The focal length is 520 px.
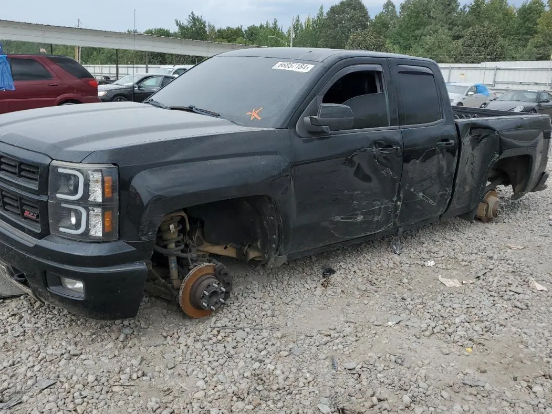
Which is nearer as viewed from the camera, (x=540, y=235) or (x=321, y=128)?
(x=321, y=128)

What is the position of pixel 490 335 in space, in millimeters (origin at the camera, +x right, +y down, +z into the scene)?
(1516, 909, 3775)

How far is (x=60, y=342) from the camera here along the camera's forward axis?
3266 millimetres

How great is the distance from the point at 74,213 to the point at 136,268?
18.2 inches

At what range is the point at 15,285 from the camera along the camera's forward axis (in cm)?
334

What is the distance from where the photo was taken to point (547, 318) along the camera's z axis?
13.4ft

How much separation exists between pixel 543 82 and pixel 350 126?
1341 inches

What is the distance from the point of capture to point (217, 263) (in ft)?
12.0

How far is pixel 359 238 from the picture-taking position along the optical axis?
4.50m

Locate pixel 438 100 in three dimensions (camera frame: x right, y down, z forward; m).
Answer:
(1.55, -1.01, 5.01)

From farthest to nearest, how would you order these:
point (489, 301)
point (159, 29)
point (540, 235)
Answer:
1. point (159, 29)
2. point (540, 235)
3. point (489, 301)

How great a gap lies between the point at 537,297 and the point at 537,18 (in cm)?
7630

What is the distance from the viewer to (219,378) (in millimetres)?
3094

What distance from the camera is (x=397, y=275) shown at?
4718mm

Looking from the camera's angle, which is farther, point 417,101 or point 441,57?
point 441,57

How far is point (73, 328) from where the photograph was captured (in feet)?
11.3

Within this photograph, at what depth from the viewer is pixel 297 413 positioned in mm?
2846

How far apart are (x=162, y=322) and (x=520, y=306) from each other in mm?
2800

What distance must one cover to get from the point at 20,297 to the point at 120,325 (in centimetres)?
84

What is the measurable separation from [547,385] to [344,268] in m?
1.89

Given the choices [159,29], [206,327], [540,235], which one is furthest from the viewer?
[159,29]

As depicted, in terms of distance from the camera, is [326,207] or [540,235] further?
[540,235]

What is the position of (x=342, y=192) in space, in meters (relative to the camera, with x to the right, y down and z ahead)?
(0.52, -0.11, 4.10)
